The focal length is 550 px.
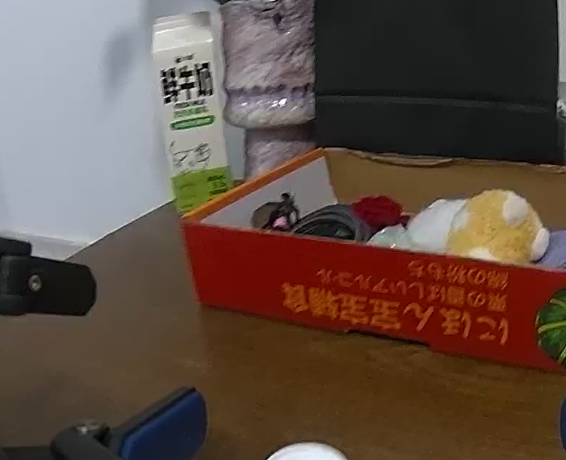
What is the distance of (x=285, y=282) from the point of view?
365 millimetres

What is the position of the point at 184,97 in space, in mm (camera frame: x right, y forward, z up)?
(-114, 600, 150)

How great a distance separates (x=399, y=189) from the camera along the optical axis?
540 millimetres

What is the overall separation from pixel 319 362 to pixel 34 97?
0.909 meters

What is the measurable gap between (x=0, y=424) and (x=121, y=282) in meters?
0.198

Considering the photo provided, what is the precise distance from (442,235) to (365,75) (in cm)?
23.3

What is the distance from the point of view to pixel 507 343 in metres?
0.294

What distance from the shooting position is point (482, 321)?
29.7 cm

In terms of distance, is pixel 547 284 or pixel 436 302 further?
pixel 436 302

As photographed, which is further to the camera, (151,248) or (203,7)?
(203,7)

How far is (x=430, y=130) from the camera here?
1.686 feet

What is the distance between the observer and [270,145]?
2.031 ft

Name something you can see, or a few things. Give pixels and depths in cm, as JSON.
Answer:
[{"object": "brown table", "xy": [457, 396], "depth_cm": 28.2}]

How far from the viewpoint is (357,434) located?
26.7 cm

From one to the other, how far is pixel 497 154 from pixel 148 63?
1.852 ft

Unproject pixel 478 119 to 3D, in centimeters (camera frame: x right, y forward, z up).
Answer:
(18.2, 48.6, 10.7)

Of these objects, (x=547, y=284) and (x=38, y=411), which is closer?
(x=547, y=284)

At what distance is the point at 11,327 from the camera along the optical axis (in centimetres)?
42.7
